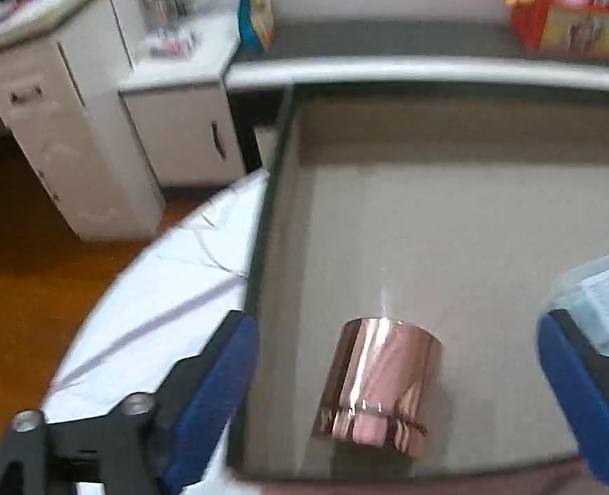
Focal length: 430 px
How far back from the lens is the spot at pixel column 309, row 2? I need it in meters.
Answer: About 1.094 m.
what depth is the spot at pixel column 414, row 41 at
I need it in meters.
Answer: It's 0.988 m away.
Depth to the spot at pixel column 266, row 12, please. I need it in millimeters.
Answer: Around 1018 mm.
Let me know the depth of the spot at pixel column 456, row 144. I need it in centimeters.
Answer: Around 27.1 cm.
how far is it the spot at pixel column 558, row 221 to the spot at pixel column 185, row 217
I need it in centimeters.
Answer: Looks like 113.2 cm.
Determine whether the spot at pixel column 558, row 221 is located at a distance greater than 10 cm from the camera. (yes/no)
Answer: Yes
